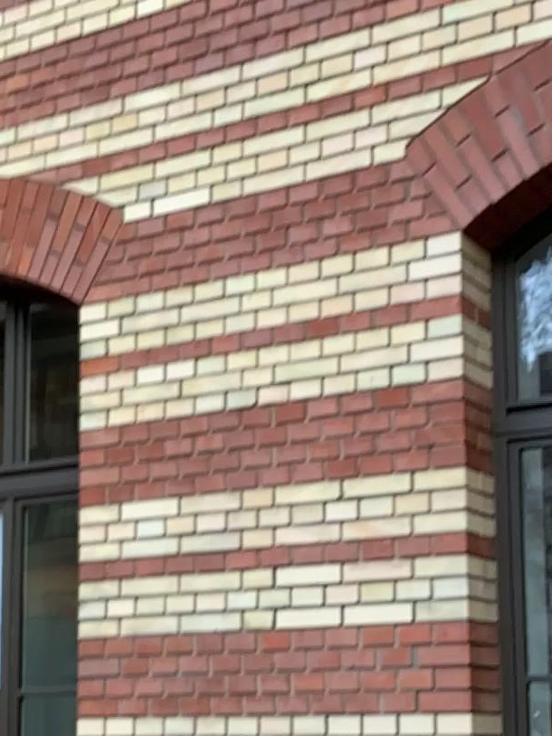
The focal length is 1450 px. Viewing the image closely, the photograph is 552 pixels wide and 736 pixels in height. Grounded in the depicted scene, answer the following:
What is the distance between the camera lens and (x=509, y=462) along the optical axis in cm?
461

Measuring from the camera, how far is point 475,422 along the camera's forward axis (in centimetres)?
459

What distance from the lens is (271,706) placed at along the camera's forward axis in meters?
4.73

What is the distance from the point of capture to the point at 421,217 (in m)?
4.83

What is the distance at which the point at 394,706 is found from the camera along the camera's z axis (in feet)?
14.7

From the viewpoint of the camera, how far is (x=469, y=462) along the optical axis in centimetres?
455
